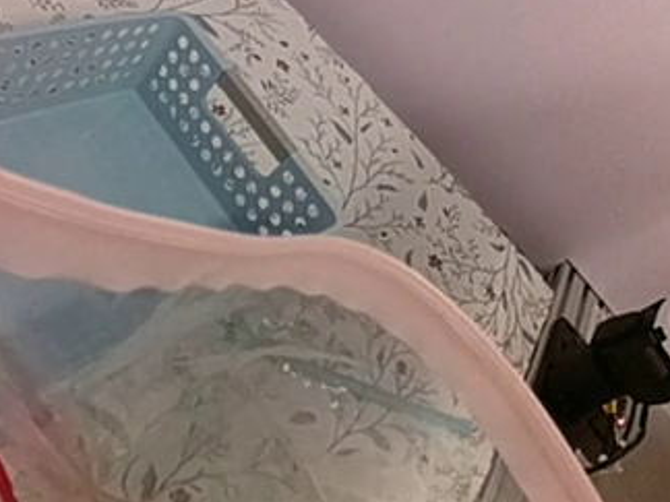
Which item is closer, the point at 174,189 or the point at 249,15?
the point at 174,189

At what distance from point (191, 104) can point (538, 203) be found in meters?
0.48

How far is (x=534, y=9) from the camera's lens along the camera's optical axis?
2.381ft

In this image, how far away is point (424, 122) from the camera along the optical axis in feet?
2.78

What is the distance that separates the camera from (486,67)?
0.78 m

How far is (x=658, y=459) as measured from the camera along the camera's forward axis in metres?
0.75

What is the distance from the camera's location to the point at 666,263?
0.80m

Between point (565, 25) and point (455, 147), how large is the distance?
0.20 meters

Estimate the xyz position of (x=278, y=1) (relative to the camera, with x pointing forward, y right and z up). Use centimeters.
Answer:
(76.7, -6.4, 28.4)

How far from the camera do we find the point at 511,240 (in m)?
0.87

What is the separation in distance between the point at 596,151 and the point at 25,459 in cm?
67.8

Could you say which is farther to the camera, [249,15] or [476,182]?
[476,182]

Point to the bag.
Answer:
(245, 443)

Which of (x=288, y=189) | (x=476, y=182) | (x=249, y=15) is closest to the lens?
(x=288, y=189)

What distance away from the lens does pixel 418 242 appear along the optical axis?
67.5cm

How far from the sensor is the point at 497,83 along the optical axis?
0.79m

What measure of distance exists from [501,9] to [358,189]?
0.912 feet

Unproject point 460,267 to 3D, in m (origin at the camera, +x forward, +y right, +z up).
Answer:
(0.701, 0.125, -0.017)
